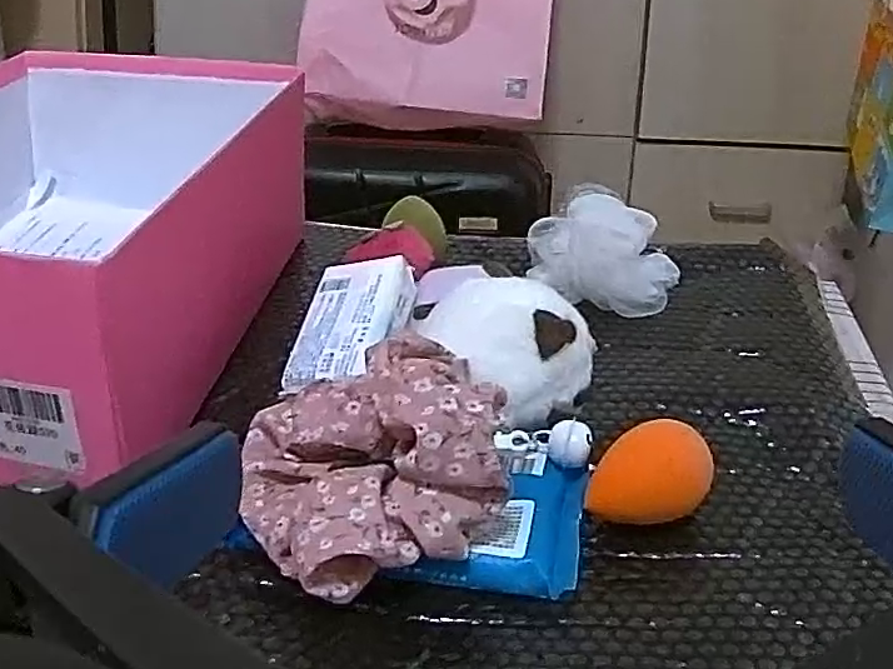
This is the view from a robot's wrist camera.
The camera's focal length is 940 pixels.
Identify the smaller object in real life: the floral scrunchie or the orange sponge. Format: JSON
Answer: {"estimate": "orange sponge"}
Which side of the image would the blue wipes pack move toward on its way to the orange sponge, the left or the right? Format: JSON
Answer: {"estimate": "right"}
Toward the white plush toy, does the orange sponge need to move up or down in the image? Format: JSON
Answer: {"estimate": "up"}
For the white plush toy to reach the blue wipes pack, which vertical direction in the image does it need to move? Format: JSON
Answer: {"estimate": "down"}
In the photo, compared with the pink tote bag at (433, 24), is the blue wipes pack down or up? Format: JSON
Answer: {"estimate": "down"}
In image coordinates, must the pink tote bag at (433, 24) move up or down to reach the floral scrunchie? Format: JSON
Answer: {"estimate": "down"}
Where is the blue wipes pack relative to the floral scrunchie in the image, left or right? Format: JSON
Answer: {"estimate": "right"}
